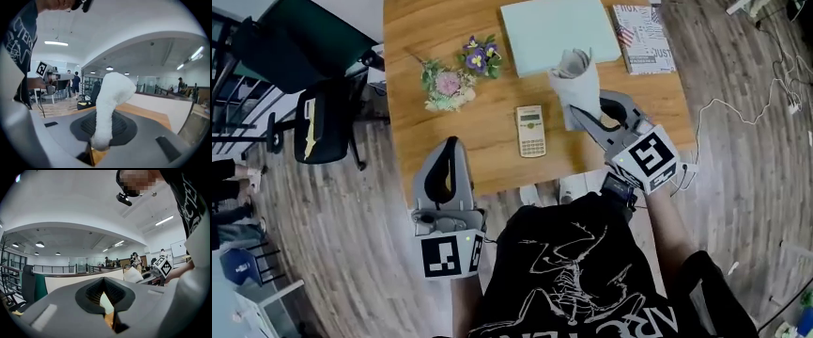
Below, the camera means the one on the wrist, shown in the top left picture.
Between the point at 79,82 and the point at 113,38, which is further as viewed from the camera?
the point at 79,82

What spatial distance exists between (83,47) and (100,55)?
7.789ft

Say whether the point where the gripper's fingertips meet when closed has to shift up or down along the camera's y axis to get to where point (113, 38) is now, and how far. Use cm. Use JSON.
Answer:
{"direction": "up", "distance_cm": 145.0}

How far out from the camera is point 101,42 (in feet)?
5.523

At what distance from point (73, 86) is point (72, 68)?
1284mm

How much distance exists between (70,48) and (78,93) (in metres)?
3.281

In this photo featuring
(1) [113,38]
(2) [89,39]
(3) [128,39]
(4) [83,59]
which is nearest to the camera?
(3) [128,39]

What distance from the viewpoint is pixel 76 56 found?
2973 mm

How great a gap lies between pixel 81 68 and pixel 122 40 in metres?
3.195

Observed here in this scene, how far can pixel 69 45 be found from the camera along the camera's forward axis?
7.865 ft

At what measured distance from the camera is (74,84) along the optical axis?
3.083m

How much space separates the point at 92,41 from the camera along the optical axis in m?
2.314

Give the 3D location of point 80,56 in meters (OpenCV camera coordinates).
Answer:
(-1.781, -1.979, 3.132)

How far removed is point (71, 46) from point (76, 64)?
1.358 meters

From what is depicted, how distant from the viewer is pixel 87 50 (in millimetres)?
2766

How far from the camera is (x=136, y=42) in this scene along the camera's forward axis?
900 millimetres

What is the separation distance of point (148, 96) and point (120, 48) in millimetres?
1424

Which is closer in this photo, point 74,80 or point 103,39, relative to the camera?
point 103,39

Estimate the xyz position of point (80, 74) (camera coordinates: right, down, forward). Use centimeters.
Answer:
(-181.3, -63.4, 332.3)

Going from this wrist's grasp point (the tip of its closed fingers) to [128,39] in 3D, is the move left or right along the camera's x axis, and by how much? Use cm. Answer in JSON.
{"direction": "right", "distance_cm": 55.4}

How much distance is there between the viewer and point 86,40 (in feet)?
7.773

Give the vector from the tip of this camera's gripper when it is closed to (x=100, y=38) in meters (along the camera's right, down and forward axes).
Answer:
(-0.186, -1.994, 1.598)

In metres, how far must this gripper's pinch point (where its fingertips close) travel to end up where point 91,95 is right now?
1.774

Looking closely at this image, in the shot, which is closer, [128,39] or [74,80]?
[128,39]

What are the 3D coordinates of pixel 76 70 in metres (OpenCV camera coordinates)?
(-2.128, -0.968, 3.310)

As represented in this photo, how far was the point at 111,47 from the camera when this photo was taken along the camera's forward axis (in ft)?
4.279

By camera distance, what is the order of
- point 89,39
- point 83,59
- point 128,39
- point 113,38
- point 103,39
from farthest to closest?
point 83,59, point 89,39, point 103,39, point 113,38, point 128,39
